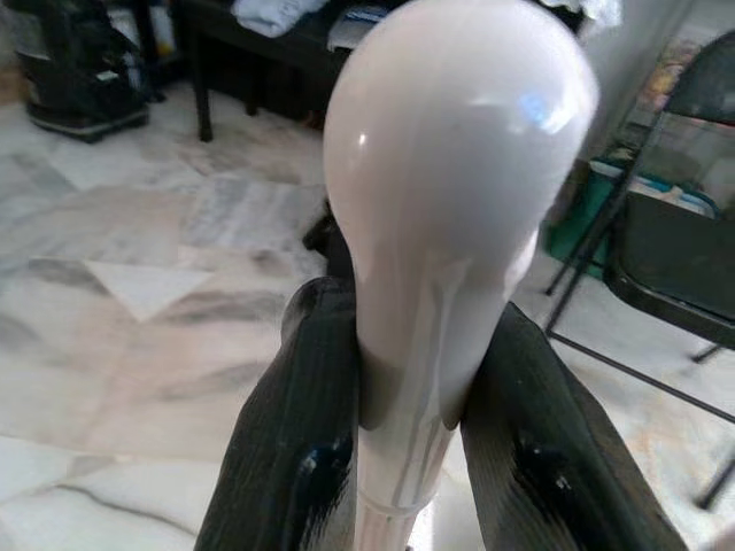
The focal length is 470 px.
closest between the point at (44,251) and the point at (701,506): The point at (701,506)
the point at (244,366) observed depth: 0.937m
the point at (49,447) depth from viewpoint: 0.794m
